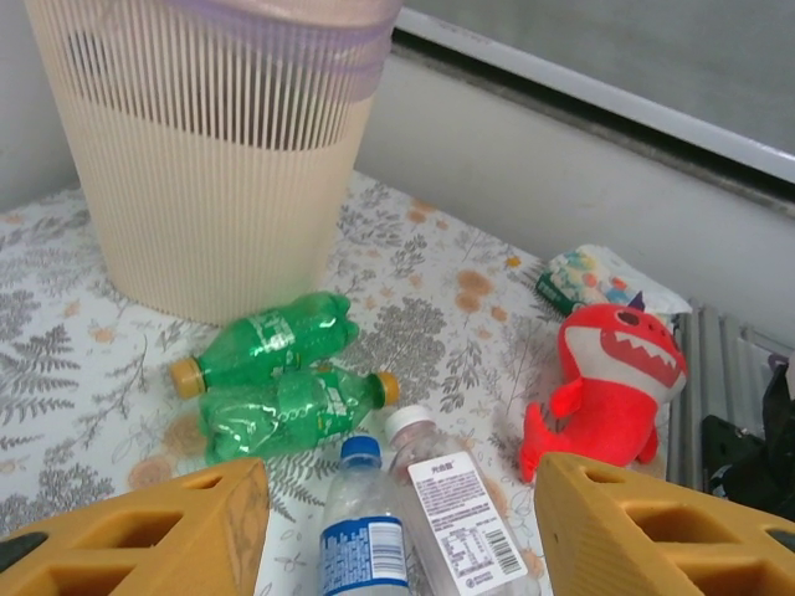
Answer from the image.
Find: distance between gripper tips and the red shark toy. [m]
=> 0.397 meters
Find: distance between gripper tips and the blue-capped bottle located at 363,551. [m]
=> 0.233 meters
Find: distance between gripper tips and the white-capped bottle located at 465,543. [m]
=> 0.269 meters
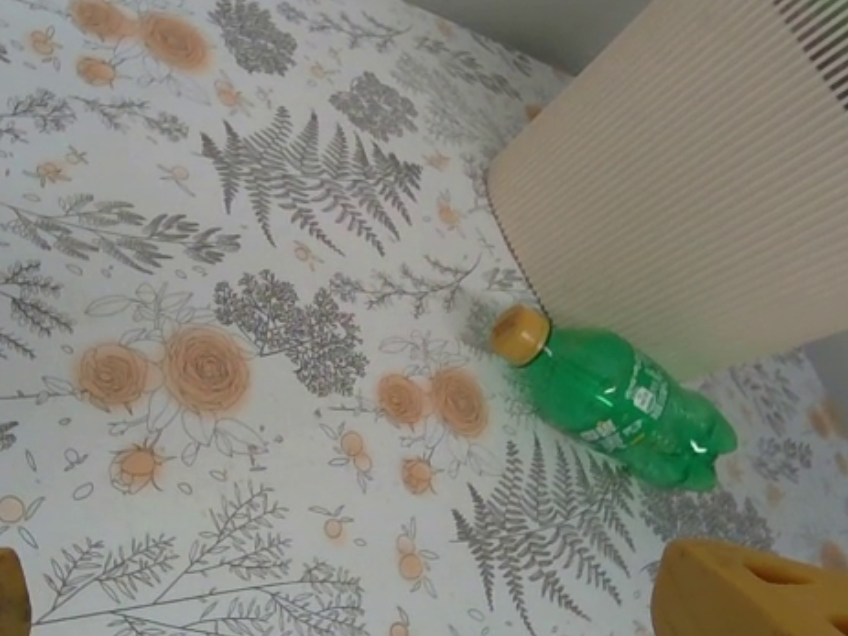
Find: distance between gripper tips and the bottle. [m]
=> 0.321 meters
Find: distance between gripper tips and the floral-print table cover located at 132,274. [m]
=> 0.246 meters
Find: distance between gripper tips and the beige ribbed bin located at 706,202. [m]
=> 0.353 meters
